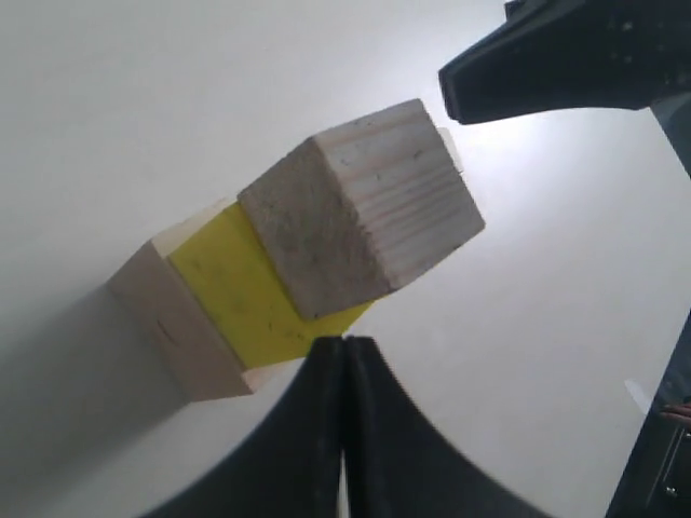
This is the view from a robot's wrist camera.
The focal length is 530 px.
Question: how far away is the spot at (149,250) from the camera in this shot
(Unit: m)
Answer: 0.225 meters

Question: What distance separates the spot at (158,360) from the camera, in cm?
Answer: 28.4 centimeters

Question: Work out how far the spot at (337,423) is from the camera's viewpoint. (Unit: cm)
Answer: 8.4 centimeters

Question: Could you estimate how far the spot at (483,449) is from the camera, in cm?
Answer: 39.5 centimeters

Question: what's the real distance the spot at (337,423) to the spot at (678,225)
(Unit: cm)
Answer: 74.7 centimeters

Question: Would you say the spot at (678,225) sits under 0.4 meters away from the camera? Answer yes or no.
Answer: no

